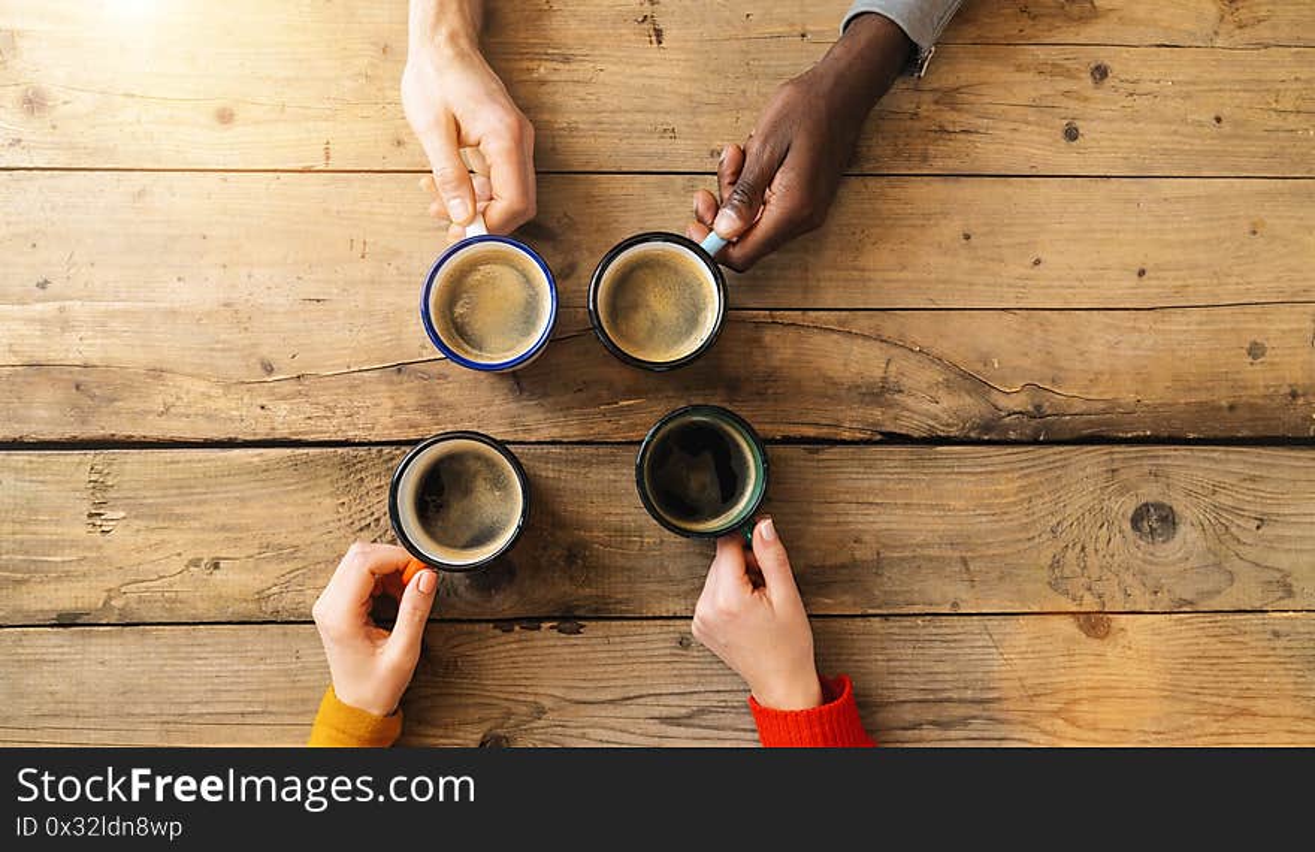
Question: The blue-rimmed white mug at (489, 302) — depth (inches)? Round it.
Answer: Approximately 28 inches.

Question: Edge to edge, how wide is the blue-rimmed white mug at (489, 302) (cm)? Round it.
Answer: Probably around 9 centimetres.

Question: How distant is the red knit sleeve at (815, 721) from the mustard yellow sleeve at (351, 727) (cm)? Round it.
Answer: Looks like 29 centimetres.

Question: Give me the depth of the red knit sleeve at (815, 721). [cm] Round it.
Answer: 71 centimetres.

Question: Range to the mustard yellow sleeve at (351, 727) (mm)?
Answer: Its depth is about 708 millimetres.

